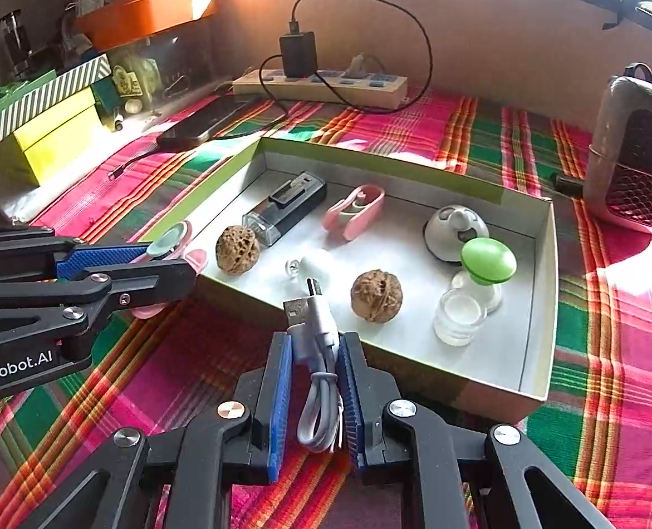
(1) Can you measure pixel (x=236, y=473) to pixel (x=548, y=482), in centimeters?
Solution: 6.9 cm.
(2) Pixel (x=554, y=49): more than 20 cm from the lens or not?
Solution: Yep.
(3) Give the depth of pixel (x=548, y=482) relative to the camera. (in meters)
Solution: 0.050 m.
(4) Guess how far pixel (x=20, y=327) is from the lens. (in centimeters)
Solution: 6.4 cm.
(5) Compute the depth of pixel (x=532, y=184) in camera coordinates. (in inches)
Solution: 10.8 in.
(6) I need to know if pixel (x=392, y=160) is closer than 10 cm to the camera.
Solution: Nope.
